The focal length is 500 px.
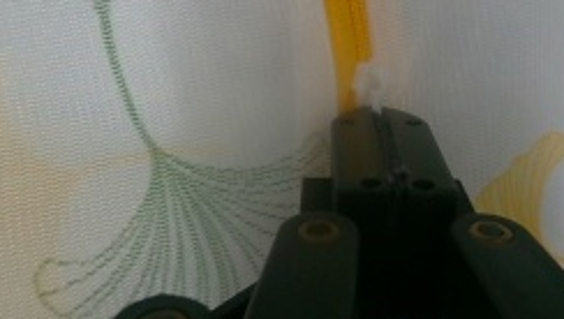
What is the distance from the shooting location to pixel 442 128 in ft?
0.367

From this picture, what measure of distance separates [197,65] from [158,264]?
0.042m

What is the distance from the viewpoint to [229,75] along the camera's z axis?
10.6cm

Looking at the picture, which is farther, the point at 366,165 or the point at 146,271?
the point at 146,271

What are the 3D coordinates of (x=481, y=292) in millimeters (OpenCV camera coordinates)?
(24, 16, 60)

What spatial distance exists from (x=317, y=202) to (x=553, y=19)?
0.076 meters

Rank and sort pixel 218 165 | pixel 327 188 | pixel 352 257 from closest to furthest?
1. pixel 352 257
2. pixel 327 188
3. pixel 218 165

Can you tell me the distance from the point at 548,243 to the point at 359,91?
65mm

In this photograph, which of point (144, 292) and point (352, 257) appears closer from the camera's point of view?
point (352, 257)

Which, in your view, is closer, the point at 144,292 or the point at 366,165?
the point at 366,165

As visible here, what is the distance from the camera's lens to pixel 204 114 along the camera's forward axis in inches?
4.17

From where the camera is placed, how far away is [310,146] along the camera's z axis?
0.314ft

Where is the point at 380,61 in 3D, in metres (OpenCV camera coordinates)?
(0.021, -0.021, 0.103)

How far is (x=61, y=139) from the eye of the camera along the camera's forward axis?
10.3 centimetres

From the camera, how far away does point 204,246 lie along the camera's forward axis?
0.360 feet

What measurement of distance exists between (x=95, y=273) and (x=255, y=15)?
0.063 m

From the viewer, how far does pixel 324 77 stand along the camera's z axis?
0.094 metres

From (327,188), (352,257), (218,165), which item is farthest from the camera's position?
(218,165)

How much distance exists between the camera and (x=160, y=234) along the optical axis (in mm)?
108

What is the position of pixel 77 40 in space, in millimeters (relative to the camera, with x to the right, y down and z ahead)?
(-40, -23, 101)

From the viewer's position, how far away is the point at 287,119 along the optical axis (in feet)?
0.345

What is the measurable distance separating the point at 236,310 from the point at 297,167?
0.037 metres
